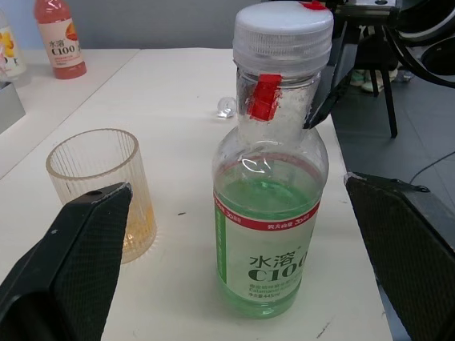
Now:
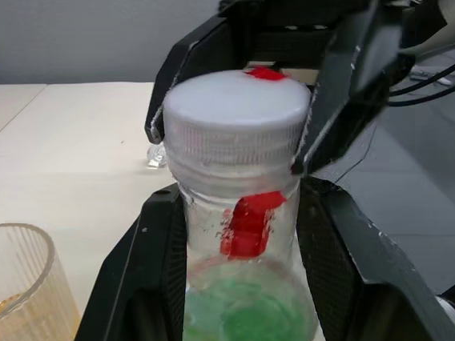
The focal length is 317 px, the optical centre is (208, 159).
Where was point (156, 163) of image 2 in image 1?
[225, 114]
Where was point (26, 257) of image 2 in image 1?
[119, 154]
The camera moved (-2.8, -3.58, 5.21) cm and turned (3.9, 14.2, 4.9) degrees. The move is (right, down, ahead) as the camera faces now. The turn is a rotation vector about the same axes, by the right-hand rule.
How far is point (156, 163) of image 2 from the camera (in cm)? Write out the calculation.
In image 1: (225, 114)
Lens distortion: small
Corrected for the turn = (225, 114) rotated by (-3.9, -14.2, -4.9) degrees = (143, 137)
Parallax in y = 137 − 163 = -26 px
Pixels from centre = 137 − 159 = -22 px
Depth = (focal length × move down − pixels from centre × move ahead) ÷ parallax = (317 × (-3.58) − (-22) × 5.21) ÷ (-26) = (-1134.86 − (-114.62)) ÷ (-26) = -1020.24 ÷ (-26) = 39.2 cm
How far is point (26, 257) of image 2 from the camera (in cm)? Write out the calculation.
In image 1: (119, 154)
Lens distortion: small
Corrected for the turn = (119, 154) rotated by (-3.9, -14.2, -4.9) degrees = (26, 188)
Parallax in y = 188 − 257 = -69 px
Pixels from centre = 188 − 159 = 29 px
Depth = (focal length × move down − pixels from centre × move ahead) ÷ parallax = (317 × (-3.58) − 29 × 5.21) ÷ (-69) = (-1134.86 − 151.09) ÷ (-69) = -1285.95 ÷ (-69) = 18.6 cm
